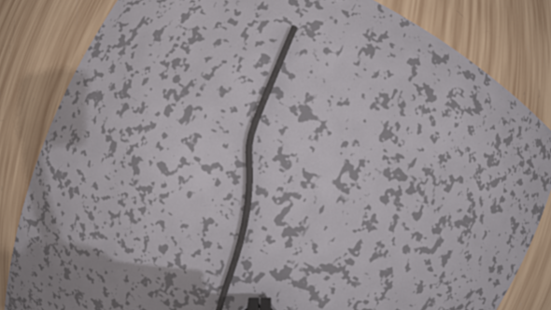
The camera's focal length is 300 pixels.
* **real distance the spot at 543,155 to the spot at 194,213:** 0.243 metres.
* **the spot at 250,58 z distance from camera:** 0.162 metres.
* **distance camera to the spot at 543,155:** 0.153 metres.
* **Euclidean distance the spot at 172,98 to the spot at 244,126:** 0.046 metres.
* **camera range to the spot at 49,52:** 0.168 metres.
